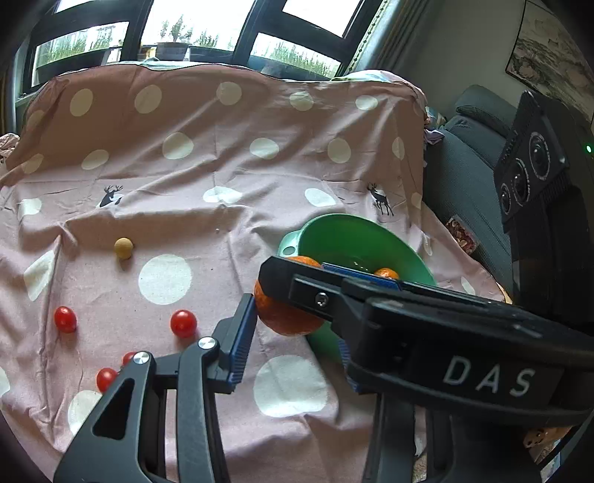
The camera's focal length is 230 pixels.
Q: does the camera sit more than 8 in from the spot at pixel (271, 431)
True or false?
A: false
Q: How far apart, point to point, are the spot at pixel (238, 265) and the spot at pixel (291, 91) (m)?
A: approx. 0.516 m
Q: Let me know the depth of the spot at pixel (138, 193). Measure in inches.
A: approx. 10.7 in
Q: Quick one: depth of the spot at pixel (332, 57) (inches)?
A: approx. 40.2 in
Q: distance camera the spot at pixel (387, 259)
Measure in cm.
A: approx. 32.9 cm
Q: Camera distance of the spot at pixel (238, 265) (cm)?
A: approx. 25.9 cm
